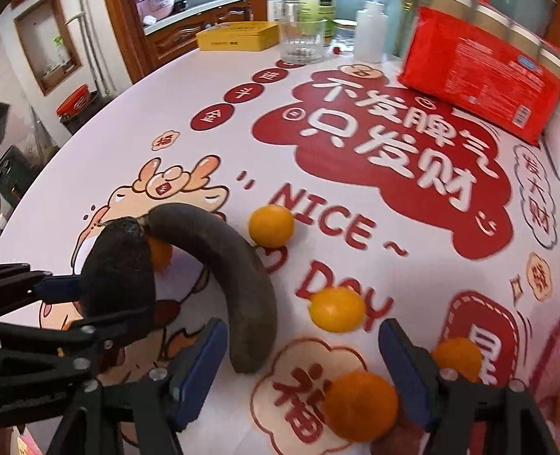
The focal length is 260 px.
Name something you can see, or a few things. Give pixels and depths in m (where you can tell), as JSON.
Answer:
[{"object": "red package", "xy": [487, 73], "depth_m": 0.234}, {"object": "orange", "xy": [361, 406], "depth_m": 0.108}, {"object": "yellow box", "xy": [239, 36], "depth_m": 0.423}, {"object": "glass", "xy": [302, 40]}]

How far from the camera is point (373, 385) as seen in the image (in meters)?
0.114

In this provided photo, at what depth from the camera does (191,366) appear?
76 mm

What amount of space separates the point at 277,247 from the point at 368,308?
0.083 metres

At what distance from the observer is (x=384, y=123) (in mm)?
280

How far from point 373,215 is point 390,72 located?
1.105ft

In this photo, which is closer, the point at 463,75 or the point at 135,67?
the point at 463,75

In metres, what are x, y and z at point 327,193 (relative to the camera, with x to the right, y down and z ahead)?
(0.042, -0.031, 0.225)

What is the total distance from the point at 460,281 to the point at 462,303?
0.020 metres

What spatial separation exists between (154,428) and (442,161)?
323 millimetres

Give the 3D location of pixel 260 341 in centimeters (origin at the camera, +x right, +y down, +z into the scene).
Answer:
(-1.2, 6.3, 13.3)

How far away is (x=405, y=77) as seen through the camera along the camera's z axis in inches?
12.82

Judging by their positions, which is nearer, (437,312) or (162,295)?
(437,312)

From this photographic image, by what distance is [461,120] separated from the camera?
294 millimetres

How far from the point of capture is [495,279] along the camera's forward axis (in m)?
0.168

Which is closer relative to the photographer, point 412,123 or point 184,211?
point 184,211

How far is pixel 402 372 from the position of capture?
0.246 ft

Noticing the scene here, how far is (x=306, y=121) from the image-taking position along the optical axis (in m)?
0.284
